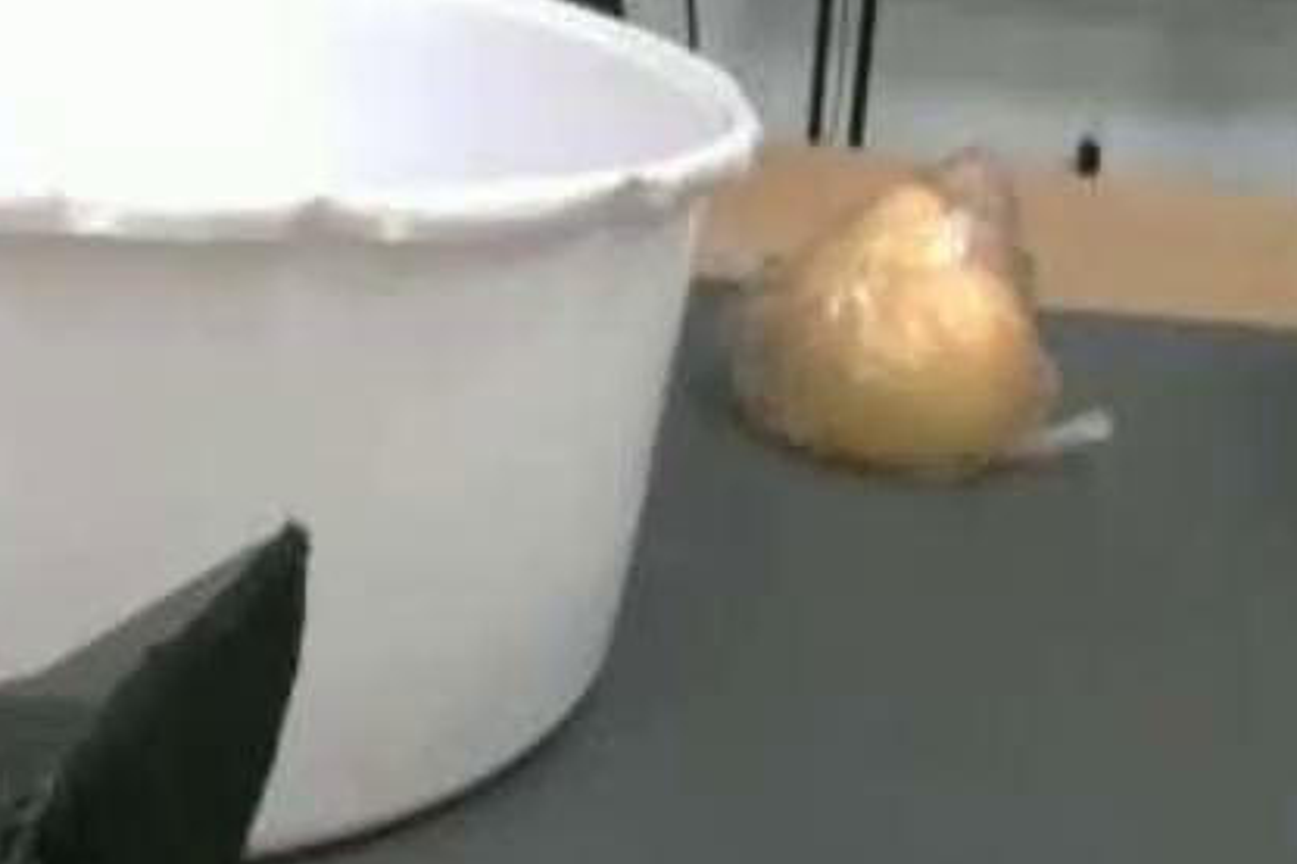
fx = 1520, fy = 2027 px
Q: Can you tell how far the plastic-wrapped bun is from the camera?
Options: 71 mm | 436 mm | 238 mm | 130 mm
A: 436 mm
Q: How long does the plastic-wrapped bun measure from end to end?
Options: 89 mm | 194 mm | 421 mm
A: 89 mm
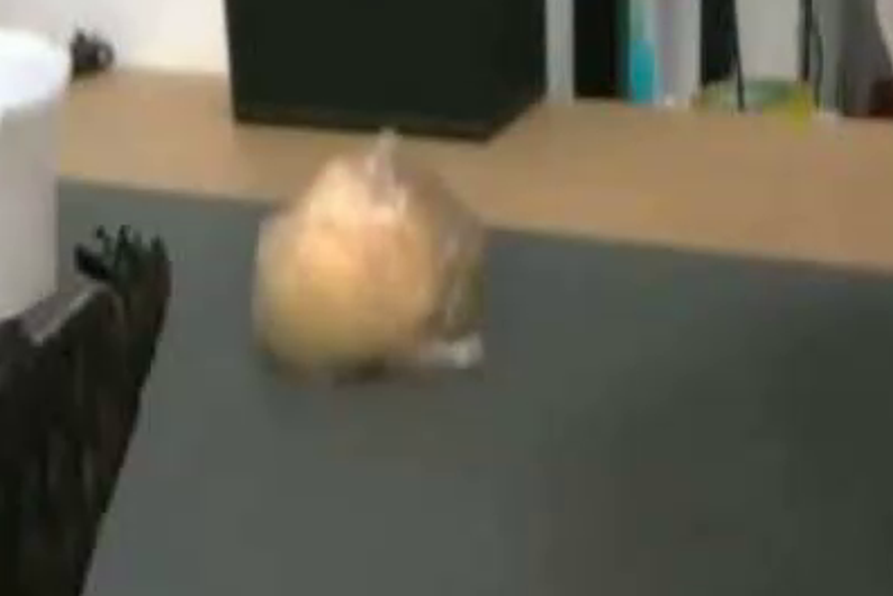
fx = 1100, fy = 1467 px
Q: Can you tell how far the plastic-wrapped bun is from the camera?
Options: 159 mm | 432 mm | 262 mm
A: 432 mm
